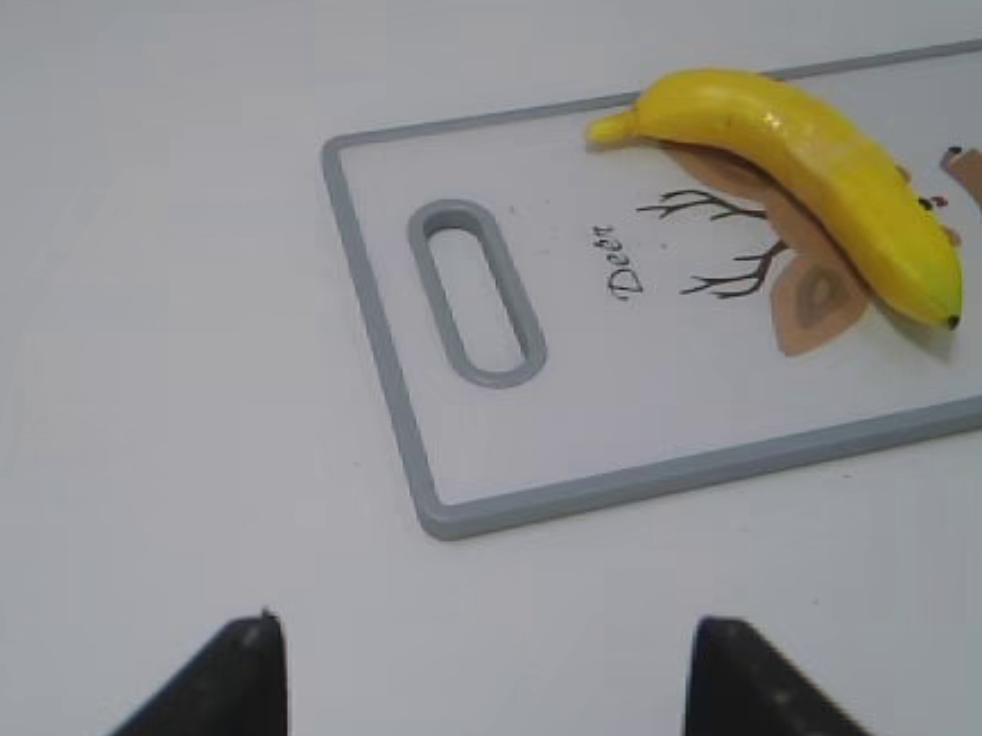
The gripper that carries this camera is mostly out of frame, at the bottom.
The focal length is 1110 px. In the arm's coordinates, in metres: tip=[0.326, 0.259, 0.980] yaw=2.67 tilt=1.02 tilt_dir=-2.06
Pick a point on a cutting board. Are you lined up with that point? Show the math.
Cutting board: at (485, 488)
Where the gripper would land if lowered straight down: below the picture
Gap right in the picture ~ 0.012 m
Gap up in the picture ~ 0.178 m
Picture right, in the arm's axes = (cos(yaw), sin(yaw)) = (cos(2.67), sin(2.67)) = (-0.891, 0.454)
Picture up, in the arm's axes = (-sin(yaw), cos(yaw)) = (-0.454, -0.891)
Move = gap right * picture right + gap up * picture up = 0.012 * (-0.891, 0.454) + 0.178 * (-0.454, -0.891) = (-0.092, -0.153) m
Goal = tip + move = (0.326, 0.259) + (-0.092, -0.153) = (0.234, 0.106) m
Distance to move = sqrt((-0.092)**2 + (-0.153)**2) = 0.179 m
Lined up (within 0.02 m)? 0.179 >= 0.02, so no
